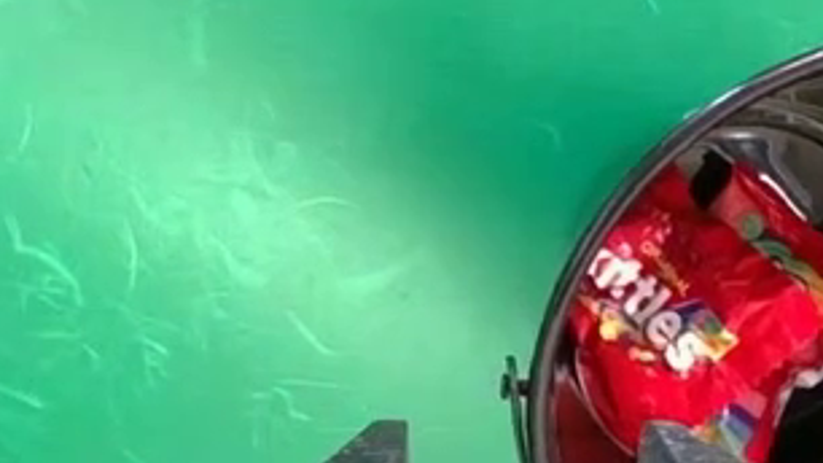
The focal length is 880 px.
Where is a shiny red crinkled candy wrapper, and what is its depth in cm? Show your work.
Pixel: (697, 324)
Opposite edges: (610, 431), (766, 256)
Size in the image = √((766 - 610)² + (431 - 256)²) = 234 px
Actual size ≈ 6.7 cm
Depth = focal length × actual size / size in the image = 880 × 6.7 / 234 = 25.2 cm
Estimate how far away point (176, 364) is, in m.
0.294
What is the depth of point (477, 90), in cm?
26.9
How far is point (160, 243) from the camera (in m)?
0.283
